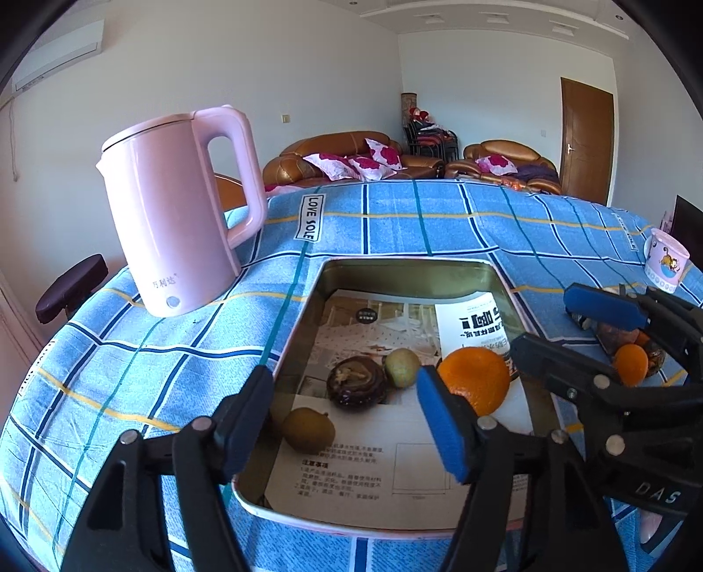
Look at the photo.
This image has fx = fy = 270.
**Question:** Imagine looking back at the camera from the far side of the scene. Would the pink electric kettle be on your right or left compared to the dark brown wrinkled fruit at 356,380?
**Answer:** right

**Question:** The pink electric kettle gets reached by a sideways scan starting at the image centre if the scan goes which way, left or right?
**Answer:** left

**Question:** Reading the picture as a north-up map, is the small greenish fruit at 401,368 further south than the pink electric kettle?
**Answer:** yes

